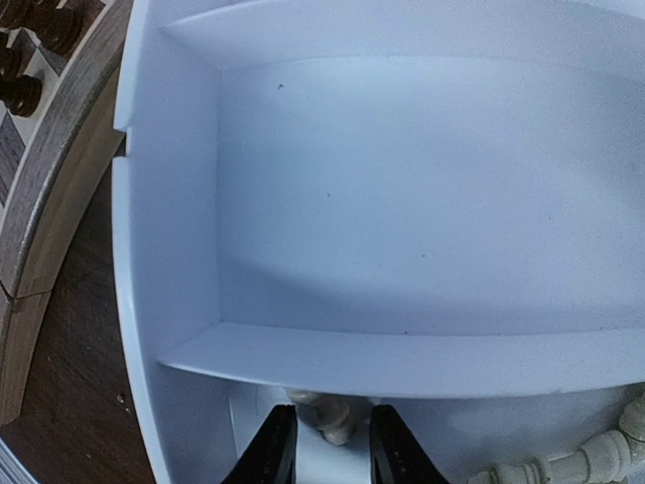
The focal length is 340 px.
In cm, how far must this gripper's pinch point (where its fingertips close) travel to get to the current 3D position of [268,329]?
3.4

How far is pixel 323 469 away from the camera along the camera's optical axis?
9.8cm

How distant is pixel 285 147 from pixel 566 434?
12.7 centimetres

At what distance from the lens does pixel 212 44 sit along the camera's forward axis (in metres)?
0.07

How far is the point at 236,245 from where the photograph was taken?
9.7cm

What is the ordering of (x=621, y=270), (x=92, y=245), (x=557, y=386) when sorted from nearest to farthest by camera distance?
1. (x=557, y=386)
2. (x=621, y=270)
3. (x=92, y=245)

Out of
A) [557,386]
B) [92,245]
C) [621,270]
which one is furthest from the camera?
[92,245]

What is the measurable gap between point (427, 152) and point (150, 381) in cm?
8.8

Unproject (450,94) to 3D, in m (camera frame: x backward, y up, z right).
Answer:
(-0.082, 0.039, 0.033)

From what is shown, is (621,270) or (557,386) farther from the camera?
(621,270)

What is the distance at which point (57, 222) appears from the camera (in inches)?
4.06

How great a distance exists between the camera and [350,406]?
0.09 m

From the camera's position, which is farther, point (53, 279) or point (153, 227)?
point (53, 279)

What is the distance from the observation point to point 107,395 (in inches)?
4.78

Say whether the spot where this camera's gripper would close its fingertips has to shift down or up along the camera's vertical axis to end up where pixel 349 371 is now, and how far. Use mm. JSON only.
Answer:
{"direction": "up", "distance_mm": 26}

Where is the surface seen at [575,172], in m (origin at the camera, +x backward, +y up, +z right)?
(-0.076, 0.018, 0.069)

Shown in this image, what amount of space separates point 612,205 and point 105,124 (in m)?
0.16

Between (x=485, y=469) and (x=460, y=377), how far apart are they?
5.8cm

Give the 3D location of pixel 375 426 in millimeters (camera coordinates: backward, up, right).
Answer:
(-80, -49, 13)

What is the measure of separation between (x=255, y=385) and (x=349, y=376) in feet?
0.15

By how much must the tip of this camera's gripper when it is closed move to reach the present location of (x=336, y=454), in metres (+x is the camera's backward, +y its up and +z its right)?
(-0.005, -0.016, 0.001)

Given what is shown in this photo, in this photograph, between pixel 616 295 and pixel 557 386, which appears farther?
pixel 616 295

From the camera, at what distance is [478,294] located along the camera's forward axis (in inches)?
3.34

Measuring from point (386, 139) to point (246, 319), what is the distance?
65 millimetres

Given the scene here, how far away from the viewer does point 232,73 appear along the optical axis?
9.3 cm

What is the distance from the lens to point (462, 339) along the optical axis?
0.08 meters

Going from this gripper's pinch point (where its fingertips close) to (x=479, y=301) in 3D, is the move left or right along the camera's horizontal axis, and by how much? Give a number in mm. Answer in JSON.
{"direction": "right", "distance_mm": 39}
